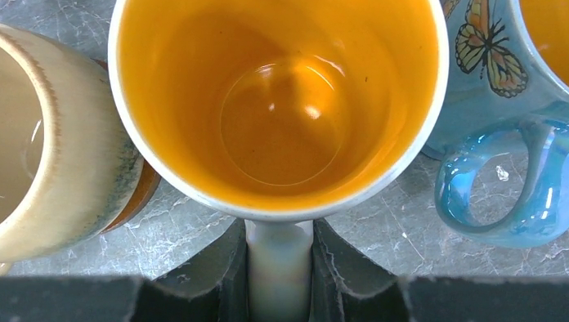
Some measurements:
Depth to the point at (278, 242), please. Answer in a sentence.
Answer:
The camera is 0.101 meters from the point at (278, 242).
Can you estimate how far the point at (197, 276) is from the point at (385, 180)? Answer in a sentence.
Answer:
I'd say 0.049 meters.
If you measured straight from the point at (517, 315) to the point at (278, 242) with a ruler, what would you get? Tell me briefly.
Answer:
About 0.074 meters.
what's the gap in depth from the point at (369, 99) to the point at (500, 216)
Tell me briefly.
Answer:
by 0.078 meters
